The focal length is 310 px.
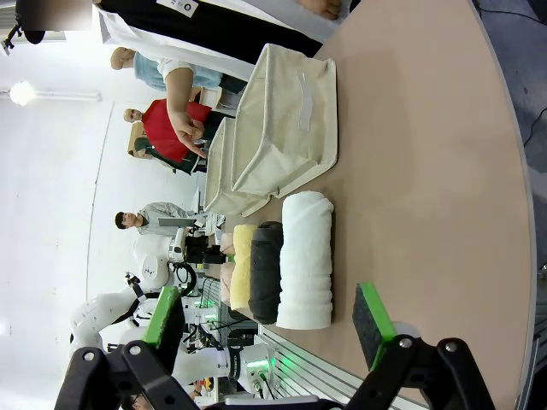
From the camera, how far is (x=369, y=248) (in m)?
0.401

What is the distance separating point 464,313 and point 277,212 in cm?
53.3

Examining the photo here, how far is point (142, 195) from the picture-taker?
4.465 m

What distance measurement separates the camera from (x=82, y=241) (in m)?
3.889

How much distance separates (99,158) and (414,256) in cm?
486.4

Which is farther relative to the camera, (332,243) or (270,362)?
(270,362)

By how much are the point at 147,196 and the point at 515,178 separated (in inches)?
188.92

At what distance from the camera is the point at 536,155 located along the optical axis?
82.9 cm

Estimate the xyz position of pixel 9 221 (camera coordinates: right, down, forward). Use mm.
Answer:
(-3849, 162, 3367)

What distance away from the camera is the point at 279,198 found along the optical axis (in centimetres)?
73.0

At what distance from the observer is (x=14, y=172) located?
3.486m

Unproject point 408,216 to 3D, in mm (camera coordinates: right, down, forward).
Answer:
(155, 7, 339)

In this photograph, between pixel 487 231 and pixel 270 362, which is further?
pixel 270 362

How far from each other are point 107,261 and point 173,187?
154.8 centimetres

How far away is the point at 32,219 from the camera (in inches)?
139.77

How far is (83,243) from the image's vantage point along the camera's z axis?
12.762 feet

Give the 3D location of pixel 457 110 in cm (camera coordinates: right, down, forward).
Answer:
(19.2, -10.5, 27.5)

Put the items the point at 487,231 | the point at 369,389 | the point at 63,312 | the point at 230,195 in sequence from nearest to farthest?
the point at 369,389 < the point at 487,231 < the point at 230,195 < the point at 63,312

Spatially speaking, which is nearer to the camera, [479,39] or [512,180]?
[512,180]

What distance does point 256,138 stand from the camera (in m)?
0.740

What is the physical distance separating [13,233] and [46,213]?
0.634 m

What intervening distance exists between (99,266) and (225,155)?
4.087 m

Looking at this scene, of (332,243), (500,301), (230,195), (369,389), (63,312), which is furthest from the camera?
(63,312)
